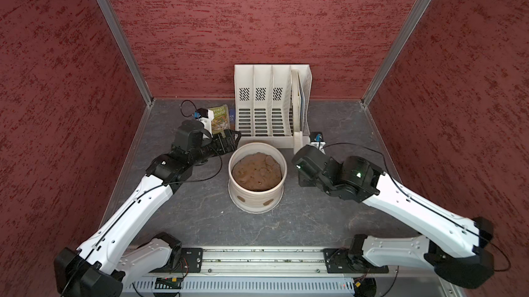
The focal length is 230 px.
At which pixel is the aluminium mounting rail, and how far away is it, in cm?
(223, 263), 76.2 cm
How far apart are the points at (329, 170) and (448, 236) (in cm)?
22.1
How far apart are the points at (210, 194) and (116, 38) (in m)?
0.76
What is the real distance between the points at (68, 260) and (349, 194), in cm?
51.5
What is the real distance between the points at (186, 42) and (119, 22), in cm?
27.1
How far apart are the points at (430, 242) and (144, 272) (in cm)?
66.4
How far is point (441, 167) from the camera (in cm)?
79.5
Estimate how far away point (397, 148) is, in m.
1.02
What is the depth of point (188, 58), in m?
1.07
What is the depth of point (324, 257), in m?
0.76
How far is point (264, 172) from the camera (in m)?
0.84
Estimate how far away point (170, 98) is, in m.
1.25
